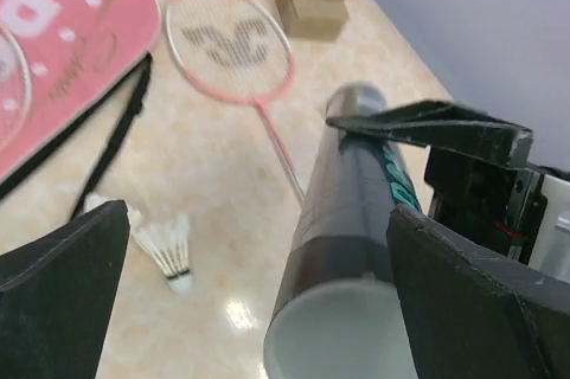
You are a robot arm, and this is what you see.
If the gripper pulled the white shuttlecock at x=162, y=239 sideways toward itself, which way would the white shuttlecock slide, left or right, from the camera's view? right
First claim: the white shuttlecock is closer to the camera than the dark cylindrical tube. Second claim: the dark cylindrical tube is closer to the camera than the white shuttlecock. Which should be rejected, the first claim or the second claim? the first claim
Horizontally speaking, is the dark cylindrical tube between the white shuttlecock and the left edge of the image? no
